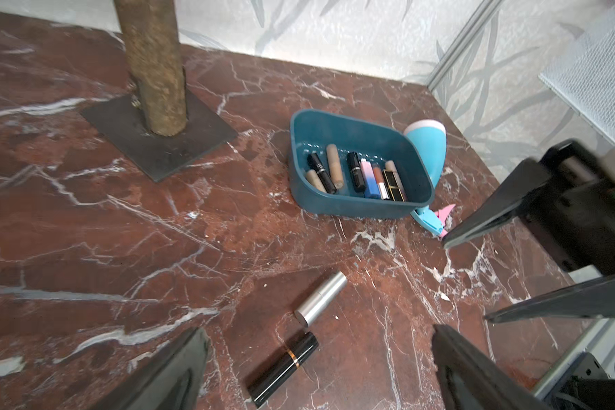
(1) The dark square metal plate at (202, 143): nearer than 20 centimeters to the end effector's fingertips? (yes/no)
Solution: no
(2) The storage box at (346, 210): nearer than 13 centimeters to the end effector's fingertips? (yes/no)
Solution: no
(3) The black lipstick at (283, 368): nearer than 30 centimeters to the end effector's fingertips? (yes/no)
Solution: yes
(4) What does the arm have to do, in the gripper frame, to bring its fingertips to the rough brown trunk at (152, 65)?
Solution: 18.1 centimeters to the left / 10.3 centimeters up / 23.0 centimeters forward
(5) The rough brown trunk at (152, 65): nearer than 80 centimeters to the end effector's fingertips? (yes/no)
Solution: yes
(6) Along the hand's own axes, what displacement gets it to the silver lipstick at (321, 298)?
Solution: 0.5 centimeters to the right / 13.0 centimeters down / 13.9 centimeters forward
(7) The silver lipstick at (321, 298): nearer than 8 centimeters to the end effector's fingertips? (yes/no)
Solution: no
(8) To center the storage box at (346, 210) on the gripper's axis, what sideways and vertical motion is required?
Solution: 4.3 centimeters to the right / 7.3 centimeters down
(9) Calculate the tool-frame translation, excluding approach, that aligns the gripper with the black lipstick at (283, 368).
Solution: 3.4 centimeters to the left / 15.2 centimeters down
